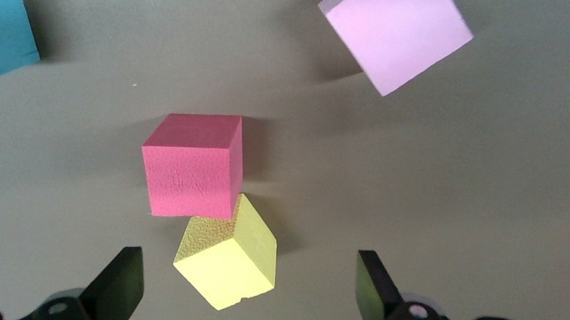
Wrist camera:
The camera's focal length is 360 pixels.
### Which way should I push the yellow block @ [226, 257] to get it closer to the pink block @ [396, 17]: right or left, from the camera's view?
Right.

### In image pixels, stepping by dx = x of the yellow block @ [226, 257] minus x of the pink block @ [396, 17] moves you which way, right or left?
Left.

